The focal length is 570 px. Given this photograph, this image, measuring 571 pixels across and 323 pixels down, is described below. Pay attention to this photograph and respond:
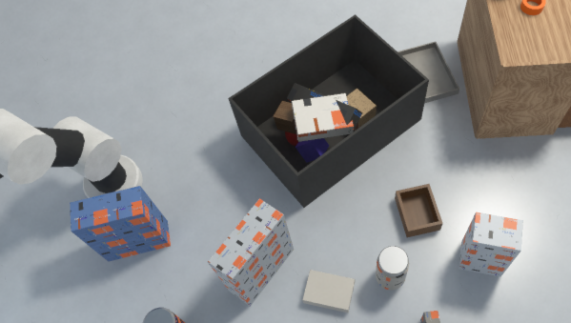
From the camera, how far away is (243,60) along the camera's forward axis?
5.155 ft

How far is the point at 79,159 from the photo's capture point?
121.2cm

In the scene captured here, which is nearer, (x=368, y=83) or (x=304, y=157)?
(x=304, y=157)

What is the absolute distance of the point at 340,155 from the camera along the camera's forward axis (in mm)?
1263

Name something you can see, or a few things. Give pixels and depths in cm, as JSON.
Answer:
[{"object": "tray", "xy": [418, 211], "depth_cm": 130.5}, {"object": "box", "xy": [320, 117], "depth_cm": 127.6}]

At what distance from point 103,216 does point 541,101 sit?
0.97 m

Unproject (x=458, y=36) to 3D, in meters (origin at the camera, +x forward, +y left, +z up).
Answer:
(1.497, -0.466, 0.336)

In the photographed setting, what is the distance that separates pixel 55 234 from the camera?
4.539ft

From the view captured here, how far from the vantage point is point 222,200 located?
137.7 centimetres

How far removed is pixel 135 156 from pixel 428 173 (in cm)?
73.1

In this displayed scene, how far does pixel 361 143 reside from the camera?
4.226 ft

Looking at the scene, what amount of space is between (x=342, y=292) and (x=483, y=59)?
0.61 meters

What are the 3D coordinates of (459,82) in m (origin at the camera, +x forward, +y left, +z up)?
(1.463, -0.458, 0.208)

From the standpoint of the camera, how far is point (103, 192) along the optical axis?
1382mm

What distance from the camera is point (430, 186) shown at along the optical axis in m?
1.33

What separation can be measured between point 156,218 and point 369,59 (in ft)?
2.16
